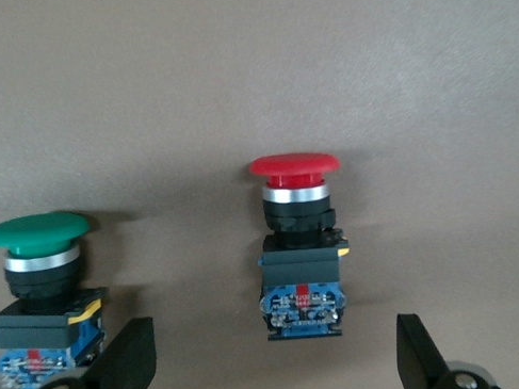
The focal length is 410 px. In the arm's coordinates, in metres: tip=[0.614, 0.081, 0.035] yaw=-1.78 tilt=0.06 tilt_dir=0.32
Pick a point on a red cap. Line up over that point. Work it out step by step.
Red cap: at (287, 171)
Spot straight below the gripper: (278, 310)
Gap right in the picture ≈ 0.006 m
Gap up in the picture ≈ 0.060 m
Picture right, in the arm's axes = (cos(yaw), sin(yaw)) = (cos(-1.78), sin(-1.78)) = (-0.208, -0.978)
Picture up, in the arm's axes = (-sin(yaw), cos(yaw)) = (0.978, -0.208)
Move = gap right × picture right + gap up × picture up = 0.006 × (-0.208, -0.978) + 0.060 × (0.978, -0.208) = (0.057, -0.018) m
Target = tip + move = (0.614, 0.081) + (0.057, -0.018) = (0.671, 0.063) m
Length of the move = √(0.057² + (-0.018)²) = 0.060 m
Lined up already (within 0.02 m)? 0.060 ≥ 0.02, so no
